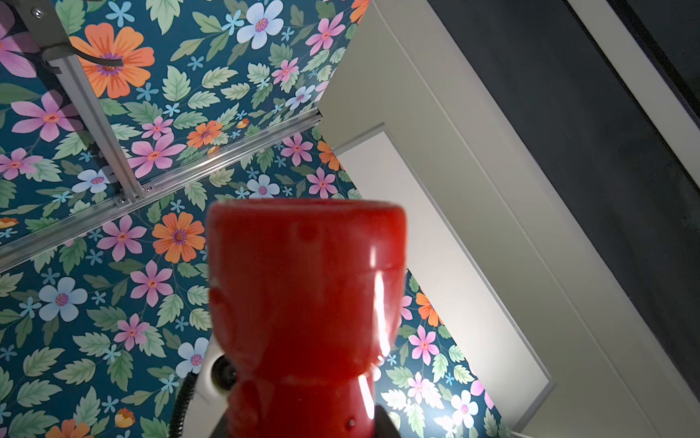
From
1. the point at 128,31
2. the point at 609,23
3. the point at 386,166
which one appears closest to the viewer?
the point at 128,31

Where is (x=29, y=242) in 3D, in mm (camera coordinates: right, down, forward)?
(-682, 46, 584)

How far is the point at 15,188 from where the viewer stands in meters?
0.465

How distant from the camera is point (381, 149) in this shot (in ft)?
3.681

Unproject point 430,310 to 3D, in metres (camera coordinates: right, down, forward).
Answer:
(0.227, 0.253, 0.940)

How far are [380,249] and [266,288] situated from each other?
0.025m

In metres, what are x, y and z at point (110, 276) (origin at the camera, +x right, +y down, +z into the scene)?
(-0.547, 0.123, 0.648)

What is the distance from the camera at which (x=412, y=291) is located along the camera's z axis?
3.069ft

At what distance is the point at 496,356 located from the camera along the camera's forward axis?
1074 mm

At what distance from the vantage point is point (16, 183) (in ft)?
1.504

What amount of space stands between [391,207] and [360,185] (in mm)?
981

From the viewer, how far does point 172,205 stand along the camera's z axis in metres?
0.742

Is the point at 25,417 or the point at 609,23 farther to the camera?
the point at 609,23

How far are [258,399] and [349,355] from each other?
0.023m

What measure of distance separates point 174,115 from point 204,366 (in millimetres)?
540

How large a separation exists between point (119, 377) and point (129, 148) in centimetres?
45.6

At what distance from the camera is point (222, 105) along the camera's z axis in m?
0.627

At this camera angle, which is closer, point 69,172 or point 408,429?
point 69,172

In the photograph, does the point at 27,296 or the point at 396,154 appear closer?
the point at 27,296

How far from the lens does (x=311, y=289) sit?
63 millimetres

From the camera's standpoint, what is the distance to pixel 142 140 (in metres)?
0.566

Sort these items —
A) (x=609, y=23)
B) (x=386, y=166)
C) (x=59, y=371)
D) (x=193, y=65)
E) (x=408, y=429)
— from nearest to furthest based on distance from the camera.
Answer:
(x=193, y=65)
(x=59, y=371)
(x=408, y=429)
(x=386, y=166)
(x=609, y=23)
